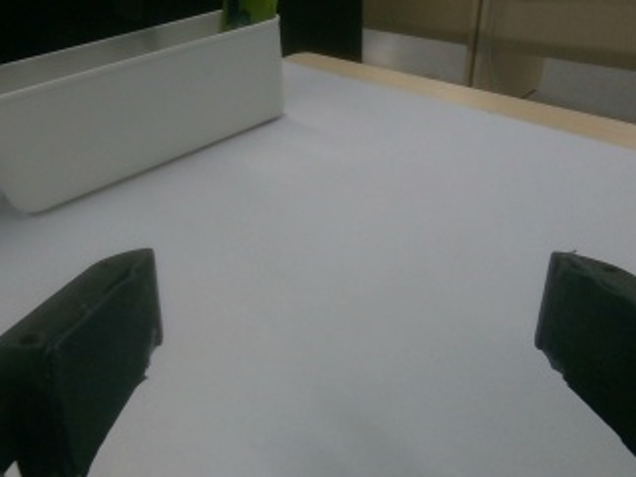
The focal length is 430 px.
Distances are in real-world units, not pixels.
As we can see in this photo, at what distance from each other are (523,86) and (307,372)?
85.89 inches

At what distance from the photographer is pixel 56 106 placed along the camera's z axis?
1.016ft

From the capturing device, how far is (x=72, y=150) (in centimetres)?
33.1

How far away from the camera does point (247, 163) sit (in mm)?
379

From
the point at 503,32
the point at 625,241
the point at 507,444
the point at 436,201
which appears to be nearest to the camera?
the point at 507,444

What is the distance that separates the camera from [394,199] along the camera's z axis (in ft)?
1.045

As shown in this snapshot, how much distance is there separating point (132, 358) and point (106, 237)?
263mm

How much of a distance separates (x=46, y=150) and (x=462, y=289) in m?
0.311

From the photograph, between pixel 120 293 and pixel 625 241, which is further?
pixel 625 241

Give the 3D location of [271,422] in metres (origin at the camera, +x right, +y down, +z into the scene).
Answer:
(-0.021, 0.082, 0.192)

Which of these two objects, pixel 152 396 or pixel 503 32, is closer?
pixel 152 396

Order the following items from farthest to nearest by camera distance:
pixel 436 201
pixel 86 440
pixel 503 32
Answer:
1. pixel 503 32
2. pixel 436 201
3. pixel 86 440

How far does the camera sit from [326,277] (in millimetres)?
261

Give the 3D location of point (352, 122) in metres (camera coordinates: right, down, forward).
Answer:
(0.034, -0.115, 0.428)

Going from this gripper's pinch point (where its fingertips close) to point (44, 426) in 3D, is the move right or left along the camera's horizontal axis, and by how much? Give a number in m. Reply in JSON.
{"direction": "left", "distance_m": 0.044}

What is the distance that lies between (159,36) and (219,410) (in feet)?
1.272

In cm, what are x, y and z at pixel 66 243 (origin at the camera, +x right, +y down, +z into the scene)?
(-18.4, 0.4, 31.1)

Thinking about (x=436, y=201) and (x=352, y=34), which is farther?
(x=352, y=34)

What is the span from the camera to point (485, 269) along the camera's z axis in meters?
0.255

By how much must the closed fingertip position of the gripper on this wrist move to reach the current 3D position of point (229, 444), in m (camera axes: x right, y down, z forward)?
(-0.044, 0.083, 0.073)

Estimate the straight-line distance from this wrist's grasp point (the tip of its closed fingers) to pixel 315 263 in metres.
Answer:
0.160

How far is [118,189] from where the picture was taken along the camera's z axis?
36.3 centimetres

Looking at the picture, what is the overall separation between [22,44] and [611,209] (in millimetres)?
712

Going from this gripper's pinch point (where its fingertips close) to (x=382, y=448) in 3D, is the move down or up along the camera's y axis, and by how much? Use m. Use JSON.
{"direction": "down", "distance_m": 0.081}

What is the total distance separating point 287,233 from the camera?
0.975 feet

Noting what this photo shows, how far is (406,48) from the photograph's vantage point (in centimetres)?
239.9

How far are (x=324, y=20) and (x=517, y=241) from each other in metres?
1.011
